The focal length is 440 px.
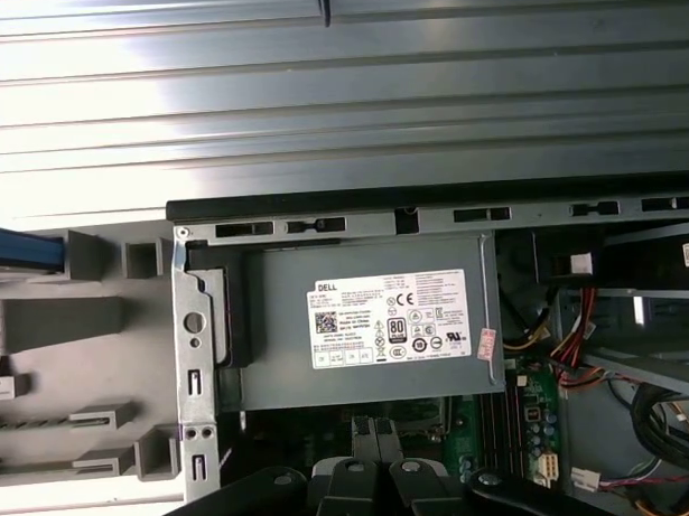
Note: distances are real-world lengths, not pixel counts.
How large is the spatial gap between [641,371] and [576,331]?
52 millimetres

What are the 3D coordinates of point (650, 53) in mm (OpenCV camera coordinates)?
(270, -181, 390)

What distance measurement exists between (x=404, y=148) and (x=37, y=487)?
16.46 inches

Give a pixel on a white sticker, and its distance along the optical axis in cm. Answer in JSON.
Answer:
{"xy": [394, 319], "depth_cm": 21.5}

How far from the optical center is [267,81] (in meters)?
0.384

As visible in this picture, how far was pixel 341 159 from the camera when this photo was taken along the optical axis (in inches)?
14.98

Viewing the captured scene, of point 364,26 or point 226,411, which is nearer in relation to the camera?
point 226,411

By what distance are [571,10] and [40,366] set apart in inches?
21.56

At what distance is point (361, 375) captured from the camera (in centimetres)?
21.3

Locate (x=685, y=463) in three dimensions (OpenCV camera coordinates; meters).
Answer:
(0.243, 0.147, 0.310)

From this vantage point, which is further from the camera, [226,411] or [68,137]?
[68,137]

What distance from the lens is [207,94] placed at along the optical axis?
383 mm

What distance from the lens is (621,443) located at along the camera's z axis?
1.187ft

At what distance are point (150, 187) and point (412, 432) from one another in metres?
0.296

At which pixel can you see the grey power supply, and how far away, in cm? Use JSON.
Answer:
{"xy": [278, 327], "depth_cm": 21.3}

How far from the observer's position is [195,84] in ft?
1.256

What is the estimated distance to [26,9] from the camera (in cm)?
38.5

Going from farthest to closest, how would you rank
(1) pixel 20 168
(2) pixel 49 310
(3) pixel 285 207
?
(1) pixel 20 168 > (2) pixel 49 310 > (3) pixel 285 207

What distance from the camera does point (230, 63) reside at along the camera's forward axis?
385 millimetres
